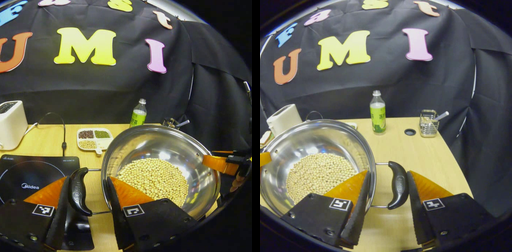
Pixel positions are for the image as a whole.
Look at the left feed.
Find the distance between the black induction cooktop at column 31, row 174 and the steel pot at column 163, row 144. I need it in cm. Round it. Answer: 34cm
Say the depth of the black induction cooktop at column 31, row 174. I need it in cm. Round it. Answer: 20cm
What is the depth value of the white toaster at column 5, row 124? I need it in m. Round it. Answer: 0.22m
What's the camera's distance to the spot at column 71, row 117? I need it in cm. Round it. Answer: 62cm
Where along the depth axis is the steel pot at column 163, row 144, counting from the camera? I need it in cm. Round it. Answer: 26cm
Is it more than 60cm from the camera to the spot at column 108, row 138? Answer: no
